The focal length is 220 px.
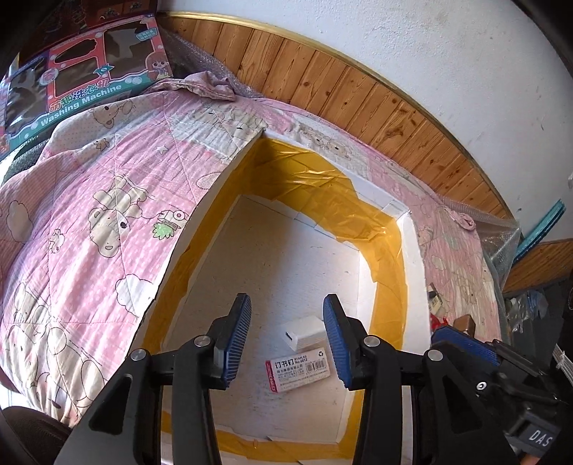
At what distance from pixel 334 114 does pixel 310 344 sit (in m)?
0.600

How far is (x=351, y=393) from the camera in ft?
0.726

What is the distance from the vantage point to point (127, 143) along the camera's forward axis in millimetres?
289

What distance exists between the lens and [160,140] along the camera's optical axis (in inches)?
12.70

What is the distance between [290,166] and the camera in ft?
0.871

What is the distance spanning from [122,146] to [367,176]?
0.556 m

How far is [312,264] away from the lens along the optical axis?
0.307 metres

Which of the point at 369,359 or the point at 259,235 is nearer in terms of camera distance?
the point at 369,359

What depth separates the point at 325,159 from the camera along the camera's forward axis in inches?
9.68

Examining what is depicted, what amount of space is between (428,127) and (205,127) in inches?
24.49

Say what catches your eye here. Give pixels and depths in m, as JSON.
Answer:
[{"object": "container", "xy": [408, 272], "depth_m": 0.223}]

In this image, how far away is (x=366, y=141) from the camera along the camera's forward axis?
60.2 centimetres

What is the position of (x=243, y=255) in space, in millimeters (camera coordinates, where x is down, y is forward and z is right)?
(16, 274, -55)

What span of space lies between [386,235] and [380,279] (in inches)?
2.67

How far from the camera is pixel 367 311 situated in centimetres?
27.1

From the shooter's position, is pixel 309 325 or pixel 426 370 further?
pixel 309 325

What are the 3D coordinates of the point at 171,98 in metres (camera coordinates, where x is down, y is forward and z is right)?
(-0.332, 0.374, -0.265)

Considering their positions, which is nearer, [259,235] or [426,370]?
[426,370]
